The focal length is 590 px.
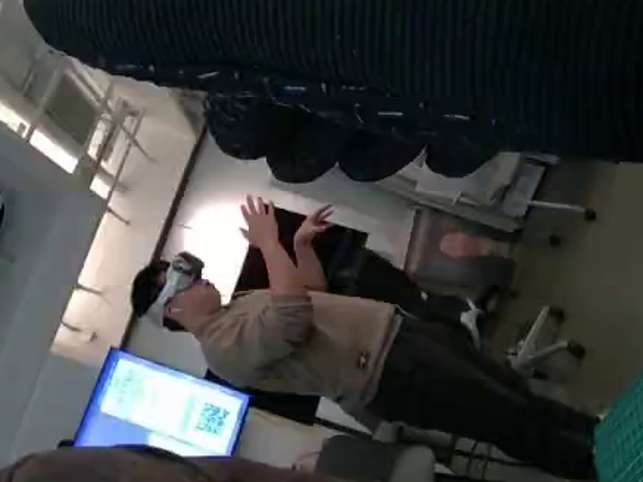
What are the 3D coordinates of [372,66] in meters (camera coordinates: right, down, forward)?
(0.007, -0.023, 0.078)

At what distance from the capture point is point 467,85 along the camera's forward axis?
74 millimetres

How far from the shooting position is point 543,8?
66 mm

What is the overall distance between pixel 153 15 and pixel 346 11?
30 mm

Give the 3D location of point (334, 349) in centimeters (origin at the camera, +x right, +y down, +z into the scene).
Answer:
(3.1, 26.1, 143.3)

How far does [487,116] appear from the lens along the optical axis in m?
0.075

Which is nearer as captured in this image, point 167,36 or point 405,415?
point 167,36

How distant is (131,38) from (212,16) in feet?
0.048

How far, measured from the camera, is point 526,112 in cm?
7.3

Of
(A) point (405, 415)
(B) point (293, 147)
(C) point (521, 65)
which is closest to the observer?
(C) point (521, 65)

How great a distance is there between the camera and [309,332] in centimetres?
143.2

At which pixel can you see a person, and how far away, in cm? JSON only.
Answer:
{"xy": [317, 343], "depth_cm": 143.9}

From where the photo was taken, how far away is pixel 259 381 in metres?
1.474

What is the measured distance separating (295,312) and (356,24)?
1316 millimetres

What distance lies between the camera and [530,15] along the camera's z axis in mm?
67

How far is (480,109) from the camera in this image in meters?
0.075
